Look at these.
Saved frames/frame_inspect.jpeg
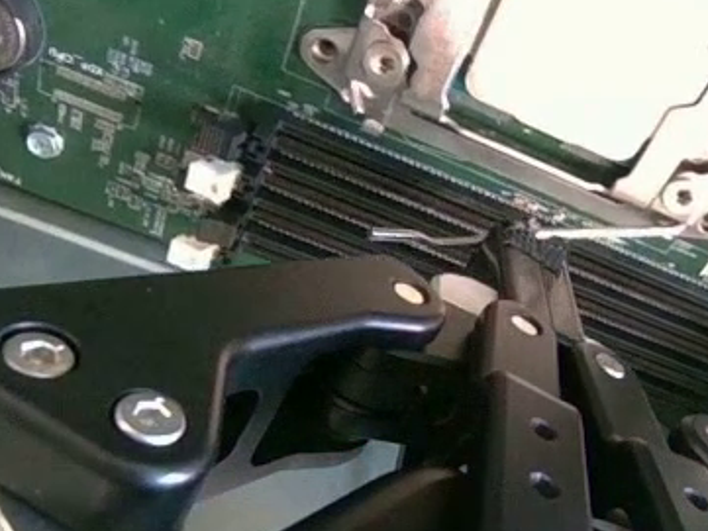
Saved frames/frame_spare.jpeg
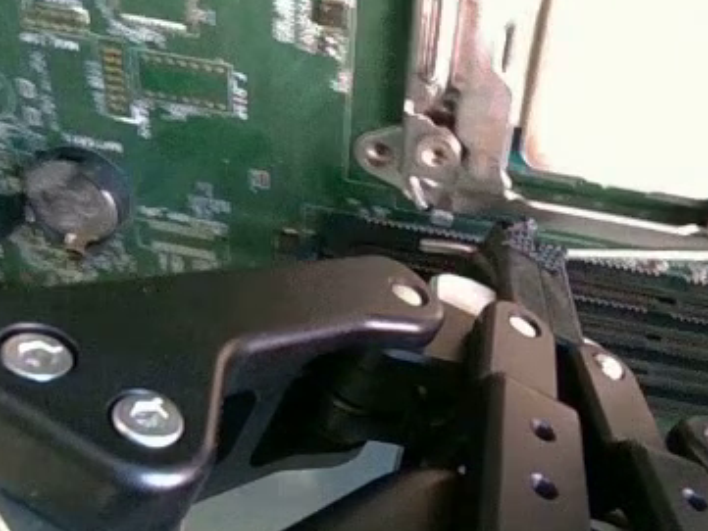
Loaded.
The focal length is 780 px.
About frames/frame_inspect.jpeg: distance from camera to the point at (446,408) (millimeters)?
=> 112 mm
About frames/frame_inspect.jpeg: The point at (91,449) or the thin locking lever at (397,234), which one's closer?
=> the point at (91,449)
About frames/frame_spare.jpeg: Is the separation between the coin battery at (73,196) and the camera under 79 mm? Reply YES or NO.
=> NO
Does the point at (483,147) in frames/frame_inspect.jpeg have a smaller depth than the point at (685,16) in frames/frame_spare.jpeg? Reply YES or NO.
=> NO
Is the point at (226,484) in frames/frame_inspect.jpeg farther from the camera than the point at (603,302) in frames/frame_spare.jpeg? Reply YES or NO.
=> NO
